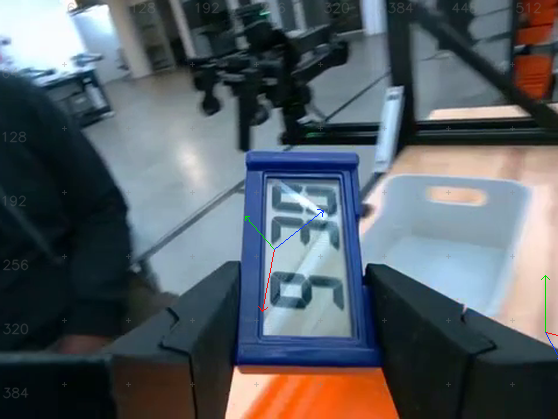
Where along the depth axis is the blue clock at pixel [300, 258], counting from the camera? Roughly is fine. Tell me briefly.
Looks like 10 cm.
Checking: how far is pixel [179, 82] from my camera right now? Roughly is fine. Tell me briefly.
Looks like 563 cm.
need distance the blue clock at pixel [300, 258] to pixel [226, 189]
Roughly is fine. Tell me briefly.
Estimated: 275 cm.
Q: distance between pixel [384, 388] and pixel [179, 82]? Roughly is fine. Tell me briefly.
It's about 594 cm.
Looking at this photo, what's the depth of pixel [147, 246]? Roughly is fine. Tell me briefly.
The camera is 235 cm from pixel [147, 246].
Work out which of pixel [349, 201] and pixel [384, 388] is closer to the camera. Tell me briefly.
Closer: pixel [349, 201]
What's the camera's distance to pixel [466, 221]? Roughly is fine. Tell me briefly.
It's roughly 40 cm from the lens.
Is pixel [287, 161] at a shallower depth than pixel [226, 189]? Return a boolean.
true
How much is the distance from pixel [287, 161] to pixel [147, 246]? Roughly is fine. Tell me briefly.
Somewhere around 241 cm.
